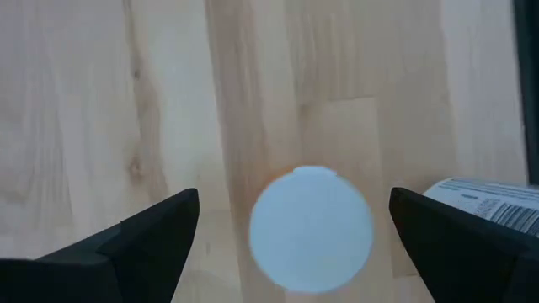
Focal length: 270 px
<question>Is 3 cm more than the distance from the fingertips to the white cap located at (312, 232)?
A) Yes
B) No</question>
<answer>A)</answer>
